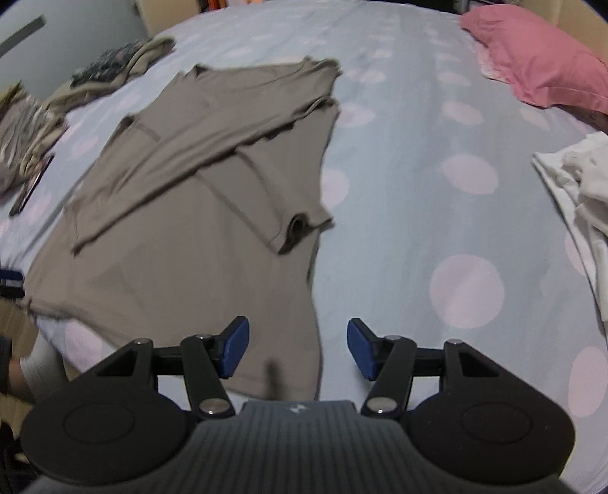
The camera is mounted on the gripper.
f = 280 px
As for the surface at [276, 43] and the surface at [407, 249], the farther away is the surface at [276, 43].
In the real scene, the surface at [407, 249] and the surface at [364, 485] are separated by 212 mm, point to point.
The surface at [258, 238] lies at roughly 241 mm from the camera.
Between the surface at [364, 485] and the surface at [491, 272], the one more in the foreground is the surface at [364, 485].
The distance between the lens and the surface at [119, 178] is 319 mm.
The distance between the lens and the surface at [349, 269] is 223 mm.
